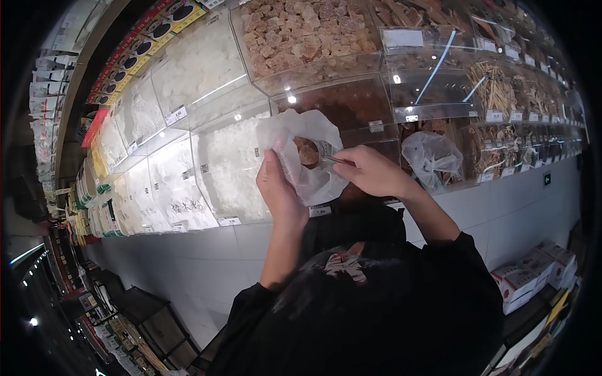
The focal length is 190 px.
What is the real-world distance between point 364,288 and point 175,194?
81.8 cm

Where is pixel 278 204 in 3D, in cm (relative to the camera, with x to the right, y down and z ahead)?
(-2.9, 1.8, 28.1)

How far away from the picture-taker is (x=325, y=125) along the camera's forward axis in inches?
14.14

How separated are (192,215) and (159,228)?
12.12 inches

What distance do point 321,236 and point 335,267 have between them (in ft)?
0.57

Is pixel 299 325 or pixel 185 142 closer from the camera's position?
pixel 299 325

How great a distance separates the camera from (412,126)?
0.59 m

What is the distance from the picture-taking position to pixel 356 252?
1.148 feet

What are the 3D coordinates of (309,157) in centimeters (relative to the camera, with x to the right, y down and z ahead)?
(2.2, -7.0, 37.8)

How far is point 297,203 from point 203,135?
1.961 ft

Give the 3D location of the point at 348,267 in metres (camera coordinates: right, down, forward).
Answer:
(0.086, 0.129, 0.310)

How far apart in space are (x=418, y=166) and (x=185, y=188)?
34.05 inches

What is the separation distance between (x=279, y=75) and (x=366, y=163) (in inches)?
13.11

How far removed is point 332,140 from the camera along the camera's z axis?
0.35 m

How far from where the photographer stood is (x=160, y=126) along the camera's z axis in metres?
0.58

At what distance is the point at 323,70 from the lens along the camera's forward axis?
1.435 feet

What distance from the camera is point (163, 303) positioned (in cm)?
230.6

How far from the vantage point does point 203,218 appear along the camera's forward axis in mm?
728

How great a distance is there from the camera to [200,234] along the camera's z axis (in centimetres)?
188.9
